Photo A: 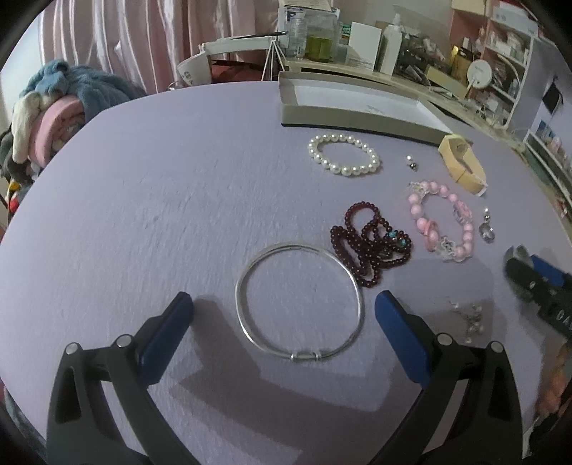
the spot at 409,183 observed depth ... 0.178 metres
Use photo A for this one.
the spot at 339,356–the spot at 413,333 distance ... 0.045 metres
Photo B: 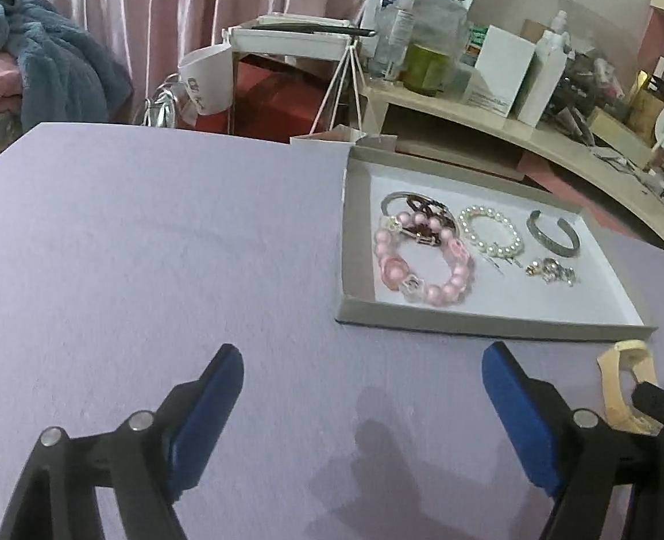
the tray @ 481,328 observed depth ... 0.215 metres
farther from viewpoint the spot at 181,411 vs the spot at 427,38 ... The spot at 427,38
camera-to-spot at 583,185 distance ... 0.617 metres
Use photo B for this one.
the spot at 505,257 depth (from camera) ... 0.288 metres
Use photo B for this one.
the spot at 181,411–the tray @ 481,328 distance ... 0.193 metres
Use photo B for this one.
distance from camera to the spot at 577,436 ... 0.061 metres
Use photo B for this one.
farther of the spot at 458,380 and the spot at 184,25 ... The spot at 184,25
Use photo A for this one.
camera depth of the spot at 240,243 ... 0.138 metres
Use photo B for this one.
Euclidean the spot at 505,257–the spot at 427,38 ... 0.532 metres
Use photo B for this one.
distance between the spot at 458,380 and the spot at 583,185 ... 0.680 metres
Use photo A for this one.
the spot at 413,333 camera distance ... 0.070 metres
